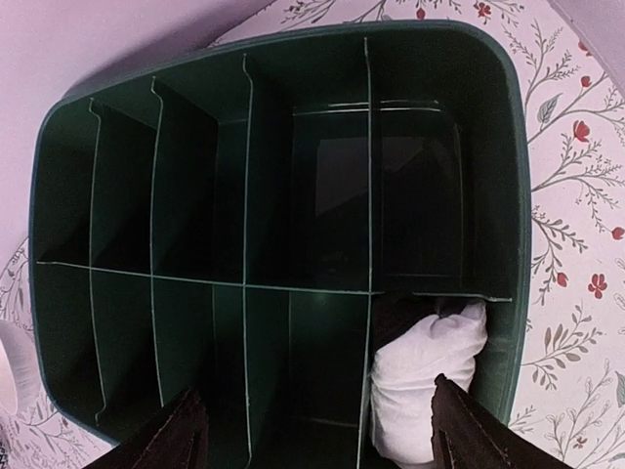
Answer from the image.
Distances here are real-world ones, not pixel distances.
The straight-line distance between pixel (191, 158) and pixel (231, 23) is 5.2 in.
Comparing pixel (540, 231) and pixel (435, 55), the smaller distance from the camera belongs to pixel (435, 55).
Pixel (585, 185) is at a depth of 6.7 in.
The depth of pixel (231, 23) is 9.3 in.
Seen from the camera, pixel (191, 158) lies at a depth of 7.9 in.
Pixel (42, 87) sits 7.2 in from the camera.
Pixel (540, 231) and pixel (435, 55) are 5.0 in apart.
The estimated depth of pixel (270, 240) from the camera is 7.2 in.
